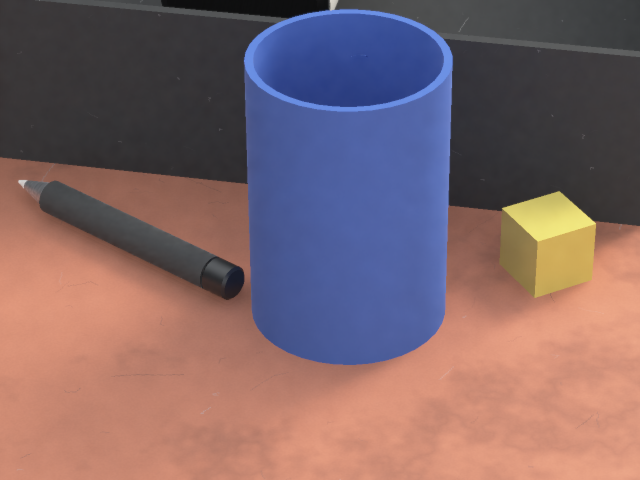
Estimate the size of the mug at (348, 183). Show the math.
Real size ≈ 12.7 cm
Edge pixels: (348, 10), (348, 364)
Apparent size = 364 - 10 = 354 px
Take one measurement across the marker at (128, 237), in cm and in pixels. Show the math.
Real size ≈ 1.3 cm
Edge pixels: (123, 249), (137, 219)
Apparent size = √((137 - 123)² + (249 - 219)²) = 33 px
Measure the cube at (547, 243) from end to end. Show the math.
Real size ≈ 3.5 cm
Edge pixels: (534, 199), (561, 289)
Apparent size = √((561 - 534)² + (289 - 199)²) = 94 px
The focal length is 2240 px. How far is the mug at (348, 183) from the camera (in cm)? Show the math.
Distance = focal length · real size / apparent size = 2240 · 12.7 / 354 = 80.4 cm
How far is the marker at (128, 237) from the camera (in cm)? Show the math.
Distance = focal length · real size / apparent size = 2240 · 1.3 / 33 = 88.2 cm
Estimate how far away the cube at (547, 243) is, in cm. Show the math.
Distance = focal length · real size / apparent size = 2240 · 3.5 / 94 = 83.4 cm
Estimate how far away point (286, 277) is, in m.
0.79
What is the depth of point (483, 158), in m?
0.87
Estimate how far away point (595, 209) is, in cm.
87.7
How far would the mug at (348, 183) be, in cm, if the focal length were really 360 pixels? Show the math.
Distance = focal length · real size / apparent size = 360 · 12.7 / 354 = 12.9 cm
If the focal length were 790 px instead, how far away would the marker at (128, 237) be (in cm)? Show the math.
Distance = focal length · real size / apparent size = 790 · 1.3 / 33 = 31.1 cm
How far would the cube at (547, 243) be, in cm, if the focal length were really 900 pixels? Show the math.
Distance = focal length · real size / apparent size = 900 · 3.5 / 94 = 33.5 cm
